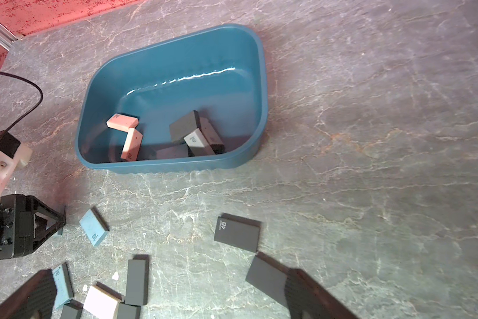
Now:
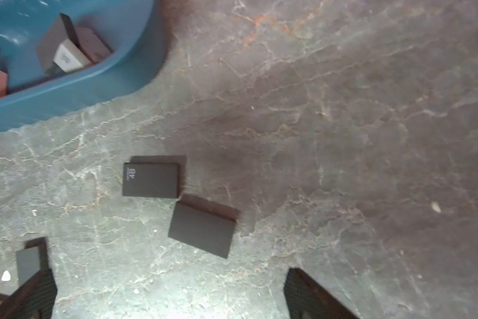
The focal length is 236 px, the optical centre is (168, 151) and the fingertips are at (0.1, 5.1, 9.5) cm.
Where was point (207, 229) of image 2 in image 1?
[277, 283]
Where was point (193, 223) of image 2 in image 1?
[267, 275]
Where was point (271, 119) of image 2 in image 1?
[338, 212]
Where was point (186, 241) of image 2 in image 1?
[260, 288]
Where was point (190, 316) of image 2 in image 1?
out of view
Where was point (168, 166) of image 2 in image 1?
[252, 227]
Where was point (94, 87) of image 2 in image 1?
[212, 163]
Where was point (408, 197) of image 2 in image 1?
[459, 305]
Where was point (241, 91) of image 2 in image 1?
[316, 185]
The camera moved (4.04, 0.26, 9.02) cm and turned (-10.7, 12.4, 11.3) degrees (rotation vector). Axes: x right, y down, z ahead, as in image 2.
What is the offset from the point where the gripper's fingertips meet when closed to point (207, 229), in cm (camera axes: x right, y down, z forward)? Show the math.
Same point in image 1: (277, 283)
Lens distortion: small
Corrected for the turn = (277, 283) rotated by (10.7, -12.4, -11.3) degrees = (231, 208)
Disparity in x = 231 - 207 = 24 px
Pixels from centre = 231 - 168 = 63 px
Depth = (focal length * move right - pixels from centre * move ahead) / disparity = (236 * 4.04 - 63 * 9.02) / 24 = (953.44 - 568.26) / 24 = 385.18 / 24 = 16.0 cm
Right of the camera ~ 2.6 cm
Down from the camera ~ 4.9 cm
From the fingertips = (right, down, depth) - fingertips = (2.6, 4.9, 16.0) - (0.1, 5.1, 9.5) = (2.5, -0.2, 6.5) cm
Between the fingers? no
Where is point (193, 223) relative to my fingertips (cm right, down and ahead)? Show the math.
Same point in image 1: (267, 275)
Lens distortion: small
Corrected for the turn = (267, 275) rotated by (10.7, -12.4, -11.3) degrees = (222, 203)
Disparity in x = 222 - 193 = 29 px
Pixels from centre = 222 - 168 = 54 px
Depth = (focal length * move right - pixels from centre * move ahead) / disparity = (236 * 4.04 - 54 * 9.02) / 29 = (953.44 - 487.08) / 29 = 466.36 / 29 = 16.1 cm
Right of the camera ~ 1.7 cm
Down from the camera ~ 4.6 cm
From the fingertips = (right, down, depth) - fingertips = (1.7, 4.6, 16.1) - (0.1, 5.1, 9.5) = (1.6, -0.5, 6.6) cm
Between the fingers? no
